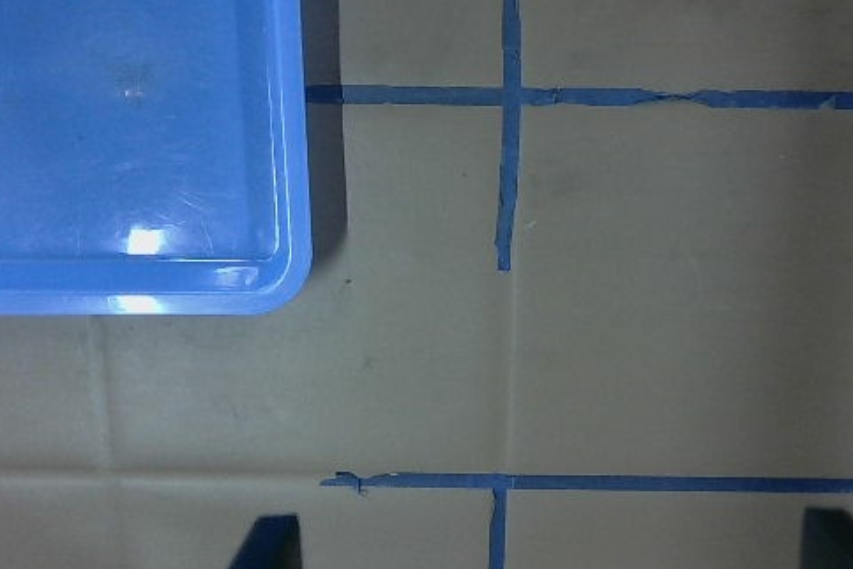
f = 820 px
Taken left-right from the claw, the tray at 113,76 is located 22.2 centimetres left.
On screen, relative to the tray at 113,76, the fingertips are lower.
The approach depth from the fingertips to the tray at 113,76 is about 31.5 centimetres.
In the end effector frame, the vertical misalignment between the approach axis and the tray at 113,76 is 11.2 centimetres up.
